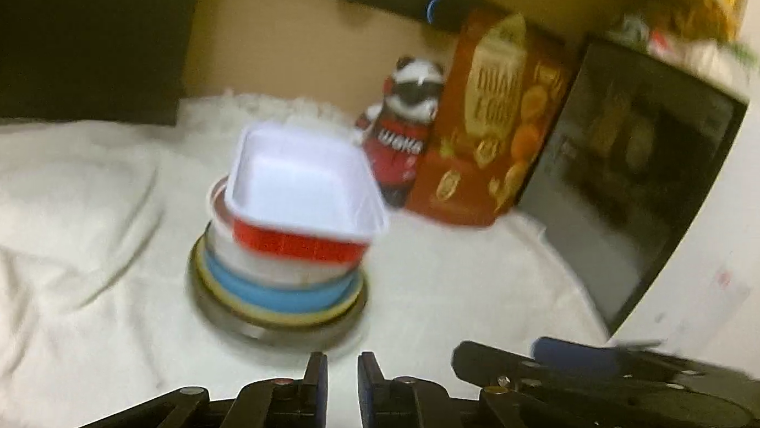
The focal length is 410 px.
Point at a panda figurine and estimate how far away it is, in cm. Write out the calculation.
Position in the image: (406, 130)
Edge pixels: (361, 117), (427, 139)
Size in the image = √((427 - 361)² + (139 - 117)²) = 70 px
Physical size ≈ 10.9 cm
Distance = focal length · physical size / size in the image = 410 · 10.9 / 70 = 63.8 cm
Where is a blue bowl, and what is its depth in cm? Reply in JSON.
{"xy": [271, 292], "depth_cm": 34.1}
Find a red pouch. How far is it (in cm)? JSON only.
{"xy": [497, 119], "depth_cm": 56.7}
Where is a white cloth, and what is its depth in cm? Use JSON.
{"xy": [34, 240], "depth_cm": 37.3}
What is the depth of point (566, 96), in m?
0.62
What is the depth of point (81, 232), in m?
0.40
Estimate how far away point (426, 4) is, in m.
0.56
